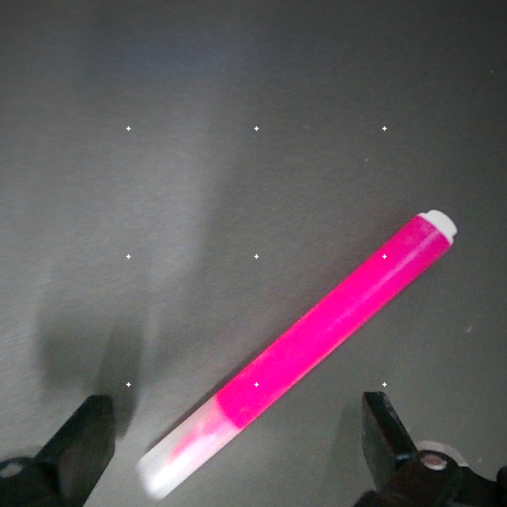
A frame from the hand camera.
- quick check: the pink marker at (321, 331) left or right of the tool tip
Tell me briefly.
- Easy: right.
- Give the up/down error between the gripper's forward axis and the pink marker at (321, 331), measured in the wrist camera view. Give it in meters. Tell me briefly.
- A correction of 0.040m up.
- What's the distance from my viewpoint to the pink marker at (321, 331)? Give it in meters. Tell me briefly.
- The depth is 0.144m.
